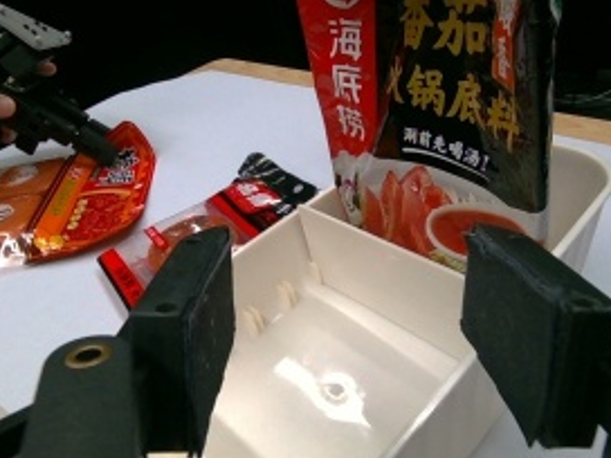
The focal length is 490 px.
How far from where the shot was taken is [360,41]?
0.22m

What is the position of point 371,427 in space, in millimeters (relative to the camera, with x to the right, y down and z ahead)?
(29, 88, 217)

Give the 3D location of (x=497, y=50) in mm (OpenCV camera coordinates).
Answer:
(60, -55, 150)

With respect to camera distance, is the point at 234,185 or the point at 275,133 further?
the point at 275,133

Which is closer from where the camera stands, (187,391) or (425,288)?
(187,391)

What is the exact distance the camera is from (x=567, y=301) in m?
0.07

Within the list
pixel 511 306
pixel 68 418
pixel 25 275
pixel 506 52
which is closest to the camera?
pixel 68 418

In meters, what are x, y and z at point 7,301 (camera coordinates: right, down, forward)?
(-0.208, 0.051, 0.340)

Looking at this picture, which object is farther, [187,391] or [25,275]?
[25,275]

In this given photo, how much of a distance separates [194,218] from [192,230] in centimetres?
1.3

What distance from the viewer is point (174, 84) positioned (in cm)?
64.4

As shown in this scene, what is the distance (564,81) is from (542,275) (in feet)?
6.86

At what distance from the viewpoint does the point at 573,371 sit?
0.226 ft

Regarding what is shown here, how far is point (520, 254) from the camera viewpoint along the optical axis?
0.09 metres

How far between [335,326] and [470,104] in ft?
0.46

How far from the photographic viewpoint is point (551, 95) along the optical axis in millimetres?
140

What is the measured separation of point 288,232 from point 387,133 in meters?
0.09

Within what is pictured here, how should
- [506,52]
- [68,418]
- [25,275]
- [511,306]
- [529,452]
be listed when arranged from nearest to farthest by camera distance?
[68,418]
[511,306]
[506,52]
[529,452]
[25,275]

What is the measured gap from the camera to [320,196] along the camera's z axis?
0.926 feet

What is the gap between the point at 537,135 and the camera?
0.14 metres

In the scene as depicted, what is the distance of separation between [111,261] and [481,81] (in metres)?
0.27

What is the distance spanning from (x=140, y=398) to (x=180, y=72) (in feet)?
5.17

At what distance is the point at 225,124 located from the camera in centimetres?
51.5
